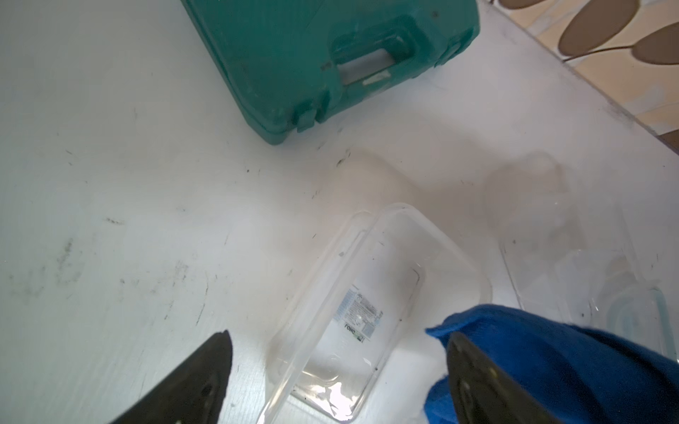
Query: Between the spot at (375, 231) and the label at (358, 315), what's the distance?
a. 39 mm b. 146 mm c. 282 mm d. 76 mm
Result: d
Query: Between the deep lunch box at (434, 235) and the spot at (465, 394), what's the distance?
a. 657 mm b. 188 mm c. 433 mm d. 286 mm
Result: b
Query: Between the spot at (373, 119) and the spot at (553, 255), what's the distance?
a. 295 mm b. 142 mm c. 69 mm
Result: a
